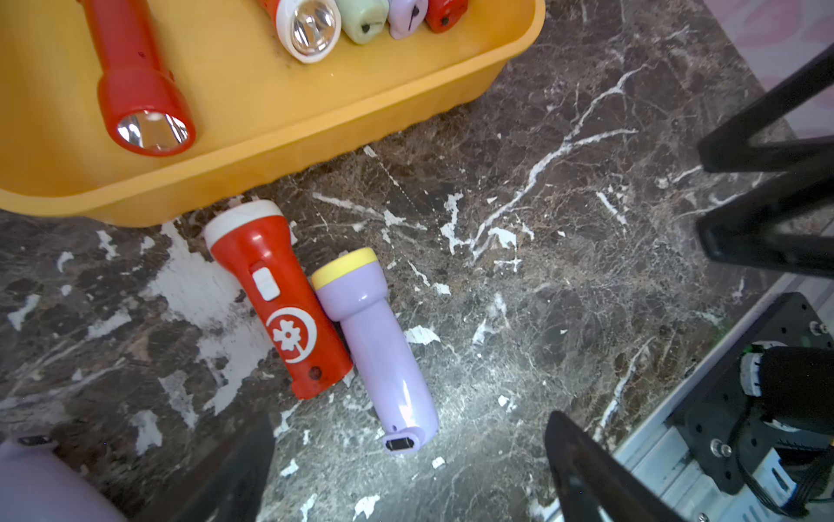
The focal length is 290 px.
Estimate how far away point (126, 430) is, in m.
0.18
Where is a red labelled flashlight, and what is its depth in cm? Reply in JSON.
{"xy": [247, 234], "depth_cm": 17.0}
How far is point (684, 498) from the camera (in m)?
0.23
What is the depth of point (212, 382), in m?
0.19
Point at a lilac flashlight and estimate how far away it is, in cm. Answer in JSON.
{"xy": [349, 283], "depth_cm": 17.7}
